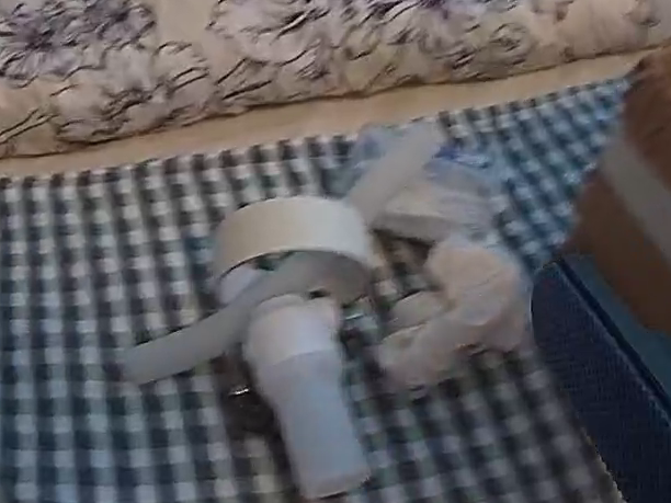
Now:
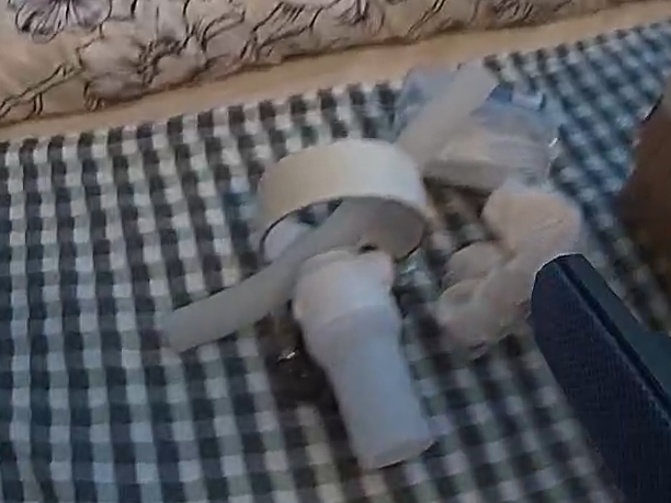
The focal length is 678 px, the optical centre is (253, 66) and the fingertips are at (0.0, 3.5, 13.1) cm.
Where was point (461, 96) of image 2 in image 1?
[411, 153]
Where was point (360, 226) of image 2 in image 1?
[310, 274]
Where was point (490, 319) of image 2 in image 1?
[429, 364]
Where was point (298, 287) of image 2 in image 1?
[250, 329]
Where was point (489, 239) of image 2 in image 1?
[432, 289]
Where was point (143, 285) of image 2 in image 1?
[106, 321]
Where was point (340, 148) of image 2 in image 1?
[294, 203]
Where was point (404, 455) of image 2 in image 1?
[344, 487]
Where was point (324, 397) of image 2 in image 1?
[271, 432]
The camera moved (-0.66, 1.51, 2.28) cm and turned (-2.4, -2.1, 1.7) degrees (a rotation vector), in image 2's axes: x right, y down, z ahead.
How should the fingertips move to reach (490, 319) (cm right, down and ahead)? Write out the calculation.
Match in image 1: (429, 364)
Lens distortion: too large to triangulate
Depth by eye ≈ 27.4 cm
Right of the camera ≈ 10.6 cm
Down from the camera ≈ 11.3 cm
Offset = (right, down, depth) - fingertips = (10.6, 11.3, 27.4) - (0.0, 3.5, 13.1) = (10.6, 7.8, 14.3) cm
Between the fingers? no
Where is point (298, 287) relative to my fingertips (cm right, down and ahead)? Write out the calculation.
Match in image 1: (250, 329)
Lens distortion: too large to triangulate
Depth by eye ≈ 28.8 cm
Right of the camera ≈ 2.0 cm
Down from the camera ≈ 9.8 cm
Offset = (right, down, depth) - fingertips = (2.0, 9.8, 28.8) - (0.0, 3.5, 13.1) = (2.0, 6.3, 15.7) cm
Between the fingers? no
